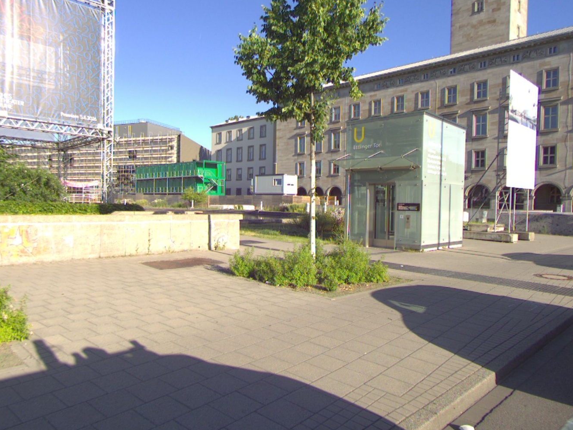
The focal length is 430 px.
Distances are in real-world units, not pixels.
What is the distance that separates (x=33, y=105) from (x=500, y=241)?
18143mm

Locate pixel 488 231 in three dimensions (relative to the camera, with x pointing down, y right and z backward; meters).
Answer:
(0.65, 8.62, -19.67)

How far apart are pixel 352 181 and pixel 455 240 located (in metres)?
4.06

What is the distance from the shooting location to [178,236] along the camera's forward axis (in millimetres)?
10571

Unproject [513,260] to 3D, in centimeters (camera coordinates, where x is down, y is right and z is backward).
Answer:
(114, 585, -1199)

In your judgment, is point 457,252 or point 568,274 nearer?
point 568,274

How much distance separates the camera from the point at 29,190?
1379 cm

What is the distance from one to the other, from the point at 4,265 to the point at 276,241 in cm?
858

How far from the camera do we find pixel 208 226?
37.0ft

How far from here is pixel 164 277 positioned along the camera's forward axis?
724cm

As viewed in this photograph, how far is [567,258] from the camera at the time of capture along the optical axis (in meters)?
13.0

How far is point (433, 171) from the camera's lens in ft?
46.3

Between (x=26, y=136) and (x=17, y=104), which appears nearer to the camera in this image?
(x=17, y=104)

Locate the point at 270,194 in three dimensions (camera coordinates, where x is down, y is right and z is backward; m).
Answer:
(-2.89, -2.39, -62.58)

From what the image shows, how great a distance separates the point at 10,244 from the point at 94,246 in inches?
66.6

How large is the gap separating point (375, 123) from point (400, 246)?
4016 mm

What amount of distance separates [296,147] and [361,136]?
60994 mm

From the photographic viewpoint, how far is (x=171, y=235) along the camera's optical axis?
34.1ft

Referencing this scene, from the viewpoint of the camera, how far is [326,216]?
1972cm

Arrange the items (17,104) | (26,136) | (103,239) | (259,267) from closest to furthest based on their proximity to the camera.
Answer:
(259,267), (103,239), (17,104), (26,136)

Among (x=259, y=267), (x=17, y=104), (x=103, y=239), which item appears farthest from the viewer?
(x=17, y=104)

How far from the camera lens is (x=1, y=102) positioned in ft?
42.4

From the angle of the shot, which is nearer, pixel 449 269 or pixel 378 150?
pixel 449 269
